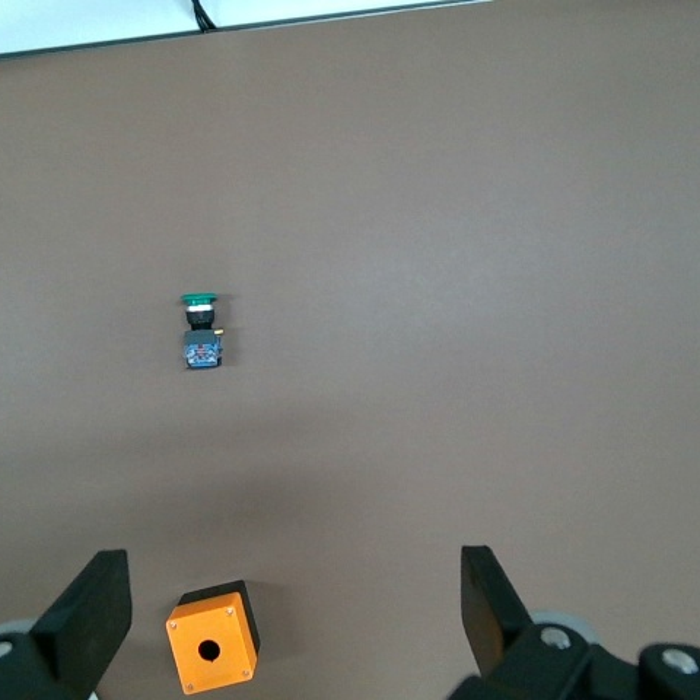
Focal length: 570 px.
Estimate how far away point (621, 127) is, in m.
0.61
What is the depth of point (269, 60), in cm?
60.9
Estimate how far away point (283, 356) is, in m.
0.62
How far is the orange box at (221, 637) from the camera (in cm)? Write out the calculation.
Real span ≈ 8.5 cm
Edges: (171, 650), (254, 629)
Apparent span = √((254 - 171)² + (650 - 629)²) = 86 px
Depth = focal length × real span / apparent span = 570 × 8.5 / 86 = 56.3 cm
